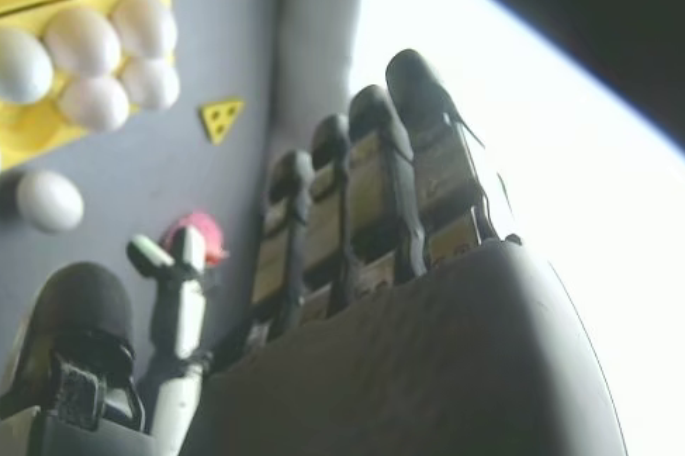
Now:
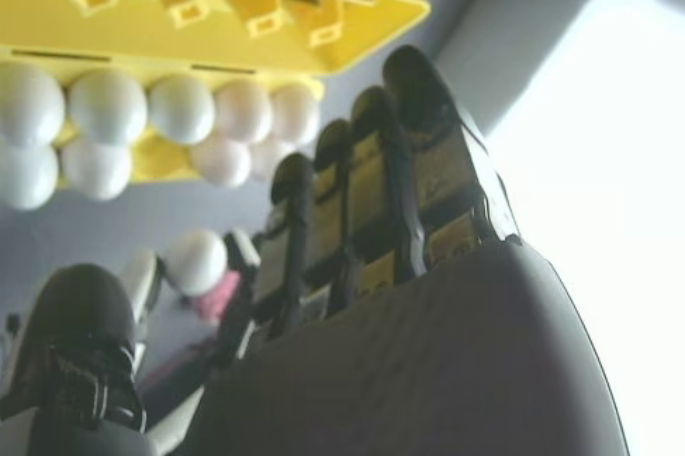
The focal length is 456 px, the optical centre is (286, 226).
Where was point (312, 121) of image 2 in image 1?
[167, 26]
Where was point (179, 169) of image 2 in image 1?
[58, 131]
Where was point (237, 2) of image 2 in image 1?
out of view
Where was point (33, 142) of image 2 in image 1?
out of view
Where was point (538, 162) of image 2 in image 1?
out of view
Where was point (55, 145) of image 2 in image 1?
out of view
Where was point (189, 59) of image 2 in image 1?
out of view
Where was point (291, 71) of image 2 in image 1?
out of view
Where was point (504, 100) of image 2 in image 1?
out of view
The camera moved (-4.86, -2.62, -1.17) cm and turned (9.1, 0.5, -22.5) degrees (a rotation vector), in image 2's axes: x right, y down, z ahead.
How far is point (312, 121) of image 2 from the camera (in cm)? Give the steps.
In image 1: (167, 26)
Lens distortion: small
Without the rotation = (167, 26) rotated by (-9.1, -0.5, 22.5) degrees = (237, 77)
Disparity in x = 237 − 312 = -75 px
Pixels from centre = 237 − 286 = -49 px
Depth = (focal length × move right − pixels from centre × move ahead) / disparity = (456 × (-4.86) − (-49) × (-1.17)) / (-75) = (-2216.16 − 57.33) / (-75) = -2273.49 / (-75) = 30.3 cm
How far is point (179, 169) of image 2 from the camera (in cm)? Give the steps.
In image 1: (58, 131)
Lens distortion: small
Without the rotation = (58, 131) rotated by (-9.1, -0.5, 22.5) degrees = (99, 125)
Disparity in x = 99 − 179 = -80 px
Pixels from centre = 99 − 286 = -187 px
Depth = (focal length × move right − pixels from centre × move ahead) / disparity = (456 × (-4.86) − (-187) × (-1.17)) / (-80) = (-2216.16 − 218.79) / (-80) = -2434.95 / (-80) = 30.4 cm
